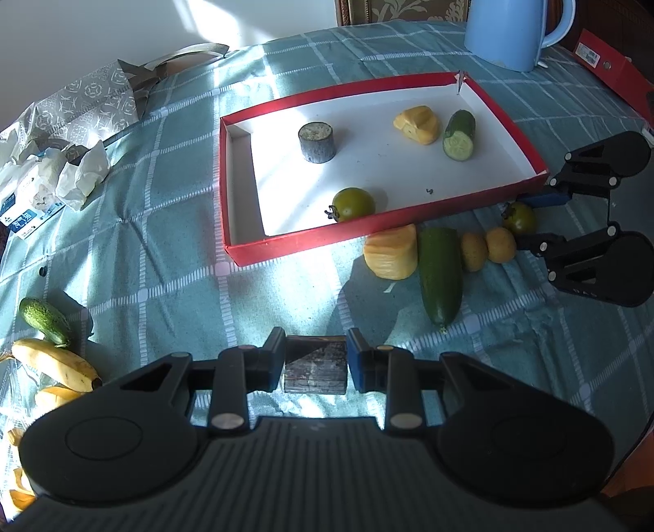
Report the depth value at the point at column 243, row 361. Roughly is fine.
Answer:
Looks like 9 centimetres.
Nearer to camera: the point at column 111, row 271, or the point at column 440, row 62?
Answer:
It's the point at column 111, row 271.
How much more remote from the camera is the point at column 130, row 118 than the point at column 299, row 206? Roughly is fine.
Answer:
About 10 centimetres.
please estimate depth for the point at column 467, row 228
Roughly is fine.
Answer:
25 centimetres or so.
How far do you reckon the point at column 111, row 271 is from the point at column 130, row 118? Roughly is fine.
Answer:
~27 centimetres
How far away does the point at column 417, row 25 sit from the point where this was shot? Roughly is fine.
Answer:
That's 48 centimetres.
